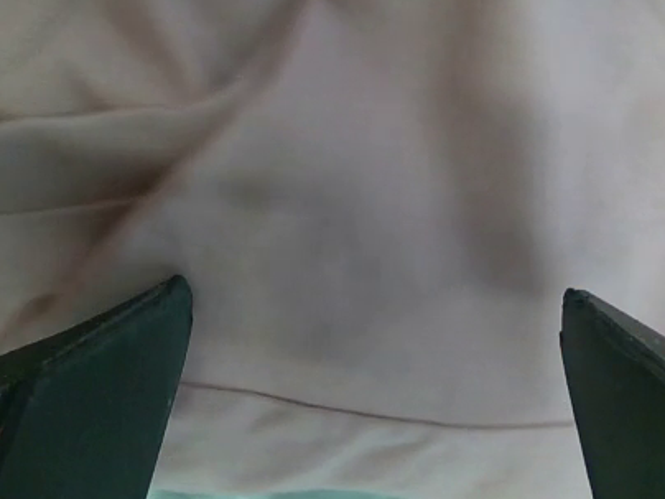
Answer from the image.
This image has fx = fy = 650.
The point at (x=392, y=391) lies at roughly 7.7 inches from the camera.
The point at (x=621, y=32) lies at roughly 6.3 inches from the camera.
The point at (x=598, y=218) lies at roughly 7.3 inches from the camera.
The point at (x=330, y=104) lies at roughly 6.0 inches from the camera.
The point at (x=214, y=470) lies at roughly 7.6 inches from the camera.
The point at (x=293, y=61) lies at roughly 5.7 inches from the camera.
